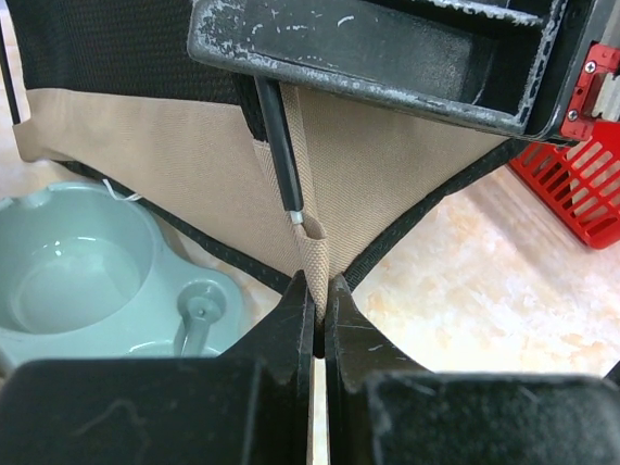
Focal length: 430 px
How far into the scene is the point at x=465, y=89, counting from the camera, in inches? around 4.2 in
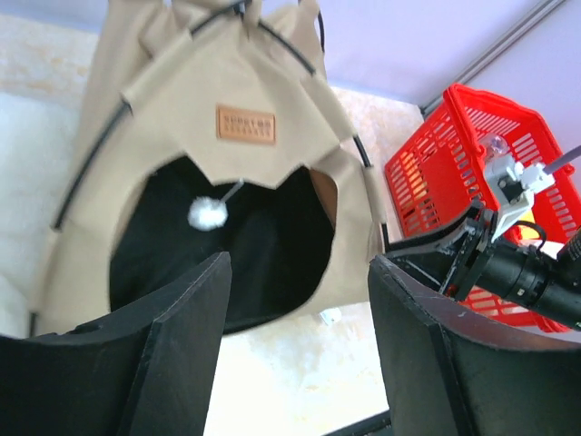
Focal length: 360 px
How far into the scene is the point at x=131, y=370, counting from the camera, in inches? around 2.6 in
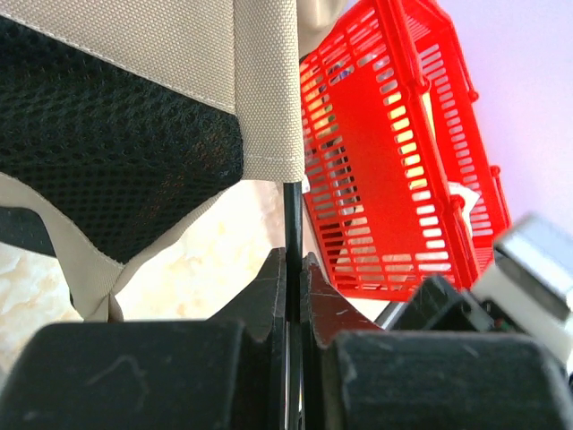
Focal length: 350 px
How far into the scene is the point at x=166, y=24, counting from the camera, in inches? around 4.0 in
